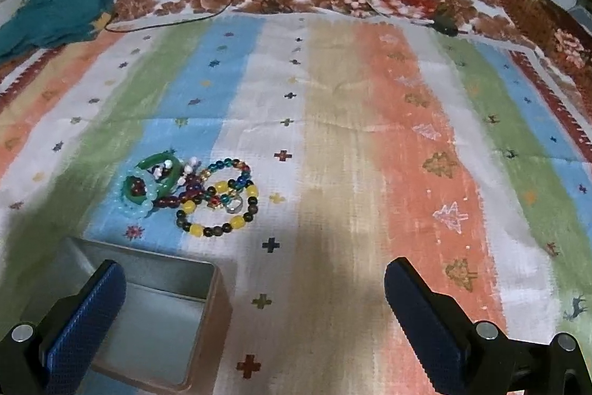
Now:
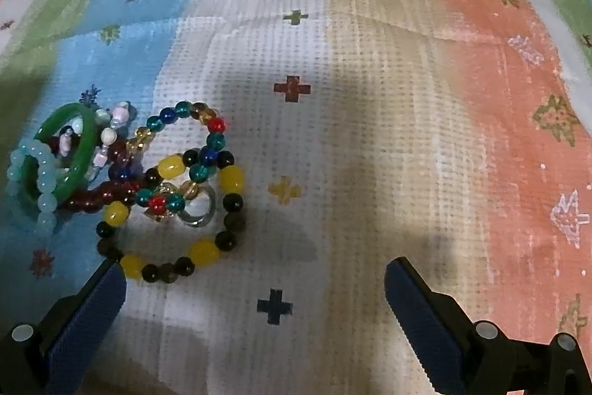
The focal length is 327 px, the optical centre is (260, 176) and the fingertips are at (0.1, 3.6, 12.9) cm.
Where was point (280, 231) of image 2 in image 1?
[274, 214]
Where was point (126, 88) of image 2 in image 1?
[194, 150]
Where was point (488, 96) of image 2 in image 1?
[390, 157]
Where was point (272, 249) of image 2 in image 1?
[270, 221]
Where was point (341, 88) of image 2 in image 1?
[306, 156]
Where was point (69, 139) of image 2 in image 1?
[161, 171]
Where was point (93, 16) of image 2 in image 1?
[166, 109]
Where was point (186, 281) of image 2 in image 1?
[227, 234]
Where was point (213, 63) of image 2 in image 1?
[243, 143]
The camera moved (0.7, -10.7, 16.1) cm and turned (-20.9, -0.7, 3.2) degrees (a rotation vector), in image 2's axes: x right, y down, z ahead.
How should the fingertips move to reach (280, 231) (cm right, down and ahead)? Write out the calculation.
Match in image 1: (274, 214)
Lens distortion: small
With the camera's turn undone = (274, 214) rotated by (20.9, 0.7, -3.2) degrees = (277, 92)
Parallax in y = 92 - 231 = -139 px
Pixels from centre = 92 - 176 = -84 px
Depth = (focal length * move down - pixels from centre * move ahead) / parallax = (327 * (-10.7) - (-84) * 16.1) / (-139) = (-3498.9 - (-1352.4)) / (-139) = -2146.5 / (-139) = 15.4 cm
Right of the camera = (x - centre x) * depth / focal length = (280 - 260) * 15.4 / 327 = 0.9 cm
Down from the camera = (y - centre y) * depth / focal length = (231 - 176) * 15.4 / 327 = 2.6 cm
From the fingertips = (right, down, depth) - fingertips = (0.9, 2.6, 15.4) - (0.1, 3.6, 12.9) = (0.8, -1.0, 2.5) cm
Would the fingertips close on that exact spot? no
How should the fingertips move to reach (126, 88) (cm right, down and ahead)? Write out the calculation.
Match in image 1: (194, 150)
Lens distortion: too large to triangulate
Depth by eye: about 20.0 cm
Right of the camera: about -9.0 cm
Down from the camera: about -5.9 cm
From the fingertips = (right, down, depth) - fingertips = (-9.0, -5.9, 20.0) - (0.1, 3.6, 12.9) = (-9.1, -9.5, 7.1) cm
Would the fingertips close on that exact spot? no
